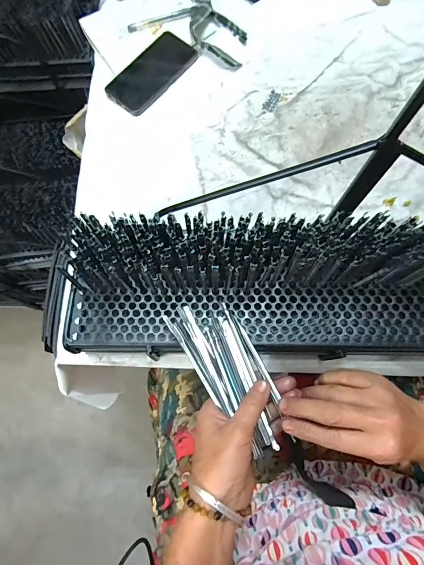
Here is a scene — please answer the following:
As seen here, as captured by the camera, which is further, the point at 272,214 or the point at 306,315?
the point at 272,214

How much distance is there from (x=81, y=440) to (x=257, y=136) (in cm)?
91.1

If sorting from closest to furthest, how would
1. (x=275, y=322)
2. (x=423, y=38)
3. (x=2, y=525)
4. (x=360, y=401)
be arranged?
(x=360, y=401) < (x=275, y=322) < (x=423, y=38) < (x=2, y=525)

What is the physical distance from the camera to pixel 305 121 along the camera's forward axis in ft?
1.755

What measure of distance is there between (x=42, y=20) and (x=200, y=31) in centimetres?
29.5

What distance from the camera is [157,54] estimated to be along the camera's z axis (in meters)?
0.593

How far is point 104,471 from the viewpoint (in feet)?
3.051

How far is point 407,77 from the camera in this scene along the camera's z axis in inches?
22.42

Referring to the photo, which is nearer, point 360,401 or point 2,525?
point 360,401

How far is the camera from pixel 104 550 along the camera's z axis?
89.9 cm

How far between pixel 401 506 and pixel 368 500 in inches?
1.72

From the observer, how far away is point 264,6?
2.059 ft

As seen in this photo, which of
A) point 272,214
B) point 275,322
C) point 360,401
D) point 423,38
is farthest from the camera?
point 423,38

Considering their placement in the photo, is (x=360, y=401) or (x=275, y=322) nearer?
(x=360, y=401)

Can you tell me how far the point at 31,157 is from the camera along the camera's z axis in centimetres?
71.6

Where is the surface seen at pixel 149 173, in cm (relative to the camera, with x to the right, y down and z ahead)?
(-9.8, -17.2, 53.3)

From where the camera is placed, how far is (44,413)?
38.31 inches

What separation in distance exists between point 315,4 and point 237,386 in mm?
691

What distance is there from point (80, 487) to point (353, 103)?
1.101 m

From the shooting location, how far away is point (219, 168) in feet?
1.712

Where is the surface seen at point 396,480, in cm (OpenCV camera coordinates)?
(23.2, 24.9, 42.5)

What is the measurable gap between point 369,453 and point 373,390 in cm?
5.0

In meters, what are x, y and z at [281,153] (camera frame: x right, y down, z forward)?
(0.105, -0.196, 0.516)
